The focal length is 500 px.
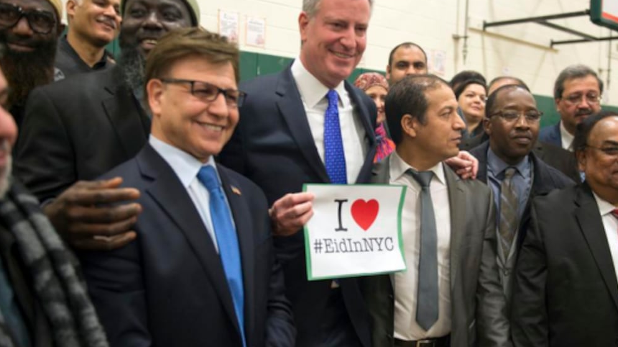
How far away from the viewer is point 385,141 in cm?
285

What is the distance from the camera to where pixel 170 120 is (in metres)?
1.53

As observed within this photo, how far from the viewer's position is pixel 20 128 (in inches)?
76.9

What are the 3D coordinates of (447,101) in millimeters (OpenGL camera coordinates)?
(626, 326, -2244)

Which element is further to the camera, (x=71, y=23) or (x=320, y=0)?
(x=71, y=23)

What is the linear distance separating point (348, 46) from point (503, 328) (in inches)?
53.7

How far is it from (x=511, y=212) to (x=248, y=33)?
11.2ft

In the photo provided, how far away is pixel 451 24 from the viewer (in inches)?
276

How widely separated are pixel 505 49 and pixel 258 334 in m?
7.39

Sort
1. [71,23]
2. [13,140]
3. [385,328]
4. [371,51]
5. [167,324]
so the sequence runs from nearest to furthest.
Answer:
[13,140] → [167,324] → [385,328] → [71,23] → [371,51]

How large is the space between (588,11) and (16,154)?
23.5ft

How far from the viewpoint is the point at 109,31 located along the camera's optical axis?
3.26 m

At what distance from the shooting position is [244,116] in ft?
6.90

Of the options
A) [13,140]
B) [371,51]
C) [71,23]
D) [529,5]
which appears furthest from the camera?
[529,5]

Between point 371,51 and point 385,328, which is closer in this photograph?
point 385,328

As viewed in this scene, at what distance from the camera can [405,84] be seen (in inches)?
93.4

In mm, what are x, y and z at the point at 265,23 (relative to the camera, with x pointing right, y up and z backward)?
(-442, 1522, -5119)

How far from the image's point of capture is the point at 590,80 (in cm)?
363

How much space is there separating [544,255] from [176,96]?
1.68m

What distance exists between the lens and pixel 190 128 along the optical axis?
153cm

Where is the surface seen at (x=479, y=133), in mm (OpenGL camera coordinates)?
(1470, 344, -4279)

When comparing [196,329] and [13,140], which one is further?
[196,329]

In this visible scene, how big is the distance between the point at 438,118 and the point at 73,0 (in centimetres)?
262
